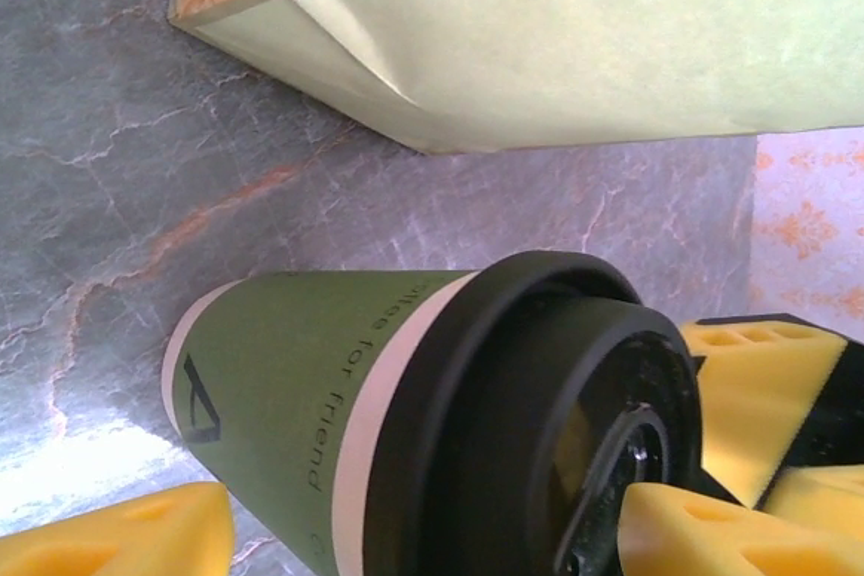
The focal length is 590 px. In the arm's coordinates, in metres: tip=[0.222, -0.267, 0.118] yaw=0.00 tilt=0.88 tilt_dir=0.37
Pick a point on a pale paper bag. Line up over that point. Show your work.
Pale paper bag: pixel (456, 43)
Going straight down, the gripper lands at: (424, 510)
Offset right in the picture ≈ 0.040 m
Offset up in the picture ≈ 0.082 m
Picture right, in the arm's axes = (cos(yaw), sin(yaw)) = (cos(0.00), sin(0.00)) = (1.000, 0.000)
Picture up, in the arm's axes = (-sin(yaw), cos(yaw)) = (0.000, 1.000)
Move = offset right × picture right + offset up × picture up = 0.040 × (1.000, 0.000) + 0.082 × (0.000, 1.000) = (0.040, 0.082) m
New position = tip + move = (0.222, -0.267) + (0.040, 0.082) = (0.262, -0.185) m
Length of the move = √(0.040² + 0.082²) = 0.091 m
Lined up to begin with (within 0.02 m)? 0.091 ≥ 0.02, so no
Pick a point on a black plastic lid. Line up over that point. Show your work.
Black plastic lid: pixel (548, 395)
Going straight down, the gripper lands at: (424, 510)
Offset right in the picture ≈ 0.008 m
Offset up in the picture ≈ 0.021 m
Picture right, in the arm's axes = (cos(yaw), sin(yaw)) = (cos(0.00), sin(0.00)) = (1.000, 0.000)
Picture up, in the arm's axes = (-sin(yaw), cos(yaw)) = (0.000, 1.000)
Move = offset right × picture right + offset up × picture up = 0.008 × (1.000, 0.000) + 0.021 × (0.000, 1.000) = (0.008, 0.021) m
New position = tip + move = (0.222, -0.267) + (0.008, 0.021) = (0.230, -0.246) m
Length of the move = √(0.008² + 0.021²) = 0.022 m
Lined up to begin with (within 0.02 m)? 0.022 ≥ 0.02, so no
